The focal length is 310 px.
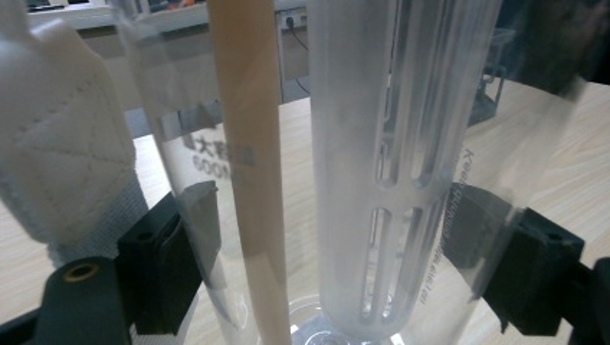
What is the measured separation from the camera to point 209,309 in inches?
7.66

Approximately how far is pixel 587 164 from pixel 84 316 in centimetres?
39.3

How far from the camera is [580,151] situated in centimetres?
31.5

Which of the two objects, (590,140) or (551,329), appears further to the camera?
(590,140)

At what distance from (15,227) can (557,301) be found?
376mm

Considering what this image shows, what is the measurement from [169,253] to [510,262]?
0.08 m

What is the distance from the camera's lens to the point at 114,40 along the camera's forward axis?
1229mm

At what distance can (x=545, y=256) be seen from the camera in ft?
0.21

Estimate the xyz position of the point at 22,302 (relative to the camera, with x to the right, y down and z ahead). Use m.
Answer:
(-0.190, 0.087, 0.208)

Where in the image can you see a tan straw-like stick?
(252, 166)

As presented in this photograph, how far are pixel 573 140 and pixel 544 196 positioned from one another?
4.97 inches

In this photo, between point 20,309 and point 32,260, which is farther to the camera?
point 32,260

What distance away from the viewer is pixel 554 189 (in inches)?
10.57

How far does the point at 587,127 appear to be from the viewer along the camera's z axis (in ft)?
1.17

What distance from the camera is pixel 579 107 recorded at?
401 mm

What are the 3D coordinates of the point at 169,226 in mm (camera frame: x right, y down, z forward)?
(-31, 12, 72)

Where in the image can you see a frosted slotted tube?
[389, 173]

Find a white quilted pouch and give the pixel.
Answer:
(61, 151)

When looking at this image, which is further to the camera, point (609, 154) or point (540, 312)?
point (609, 154)

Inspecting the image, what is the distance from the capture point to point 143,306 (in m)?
0.07
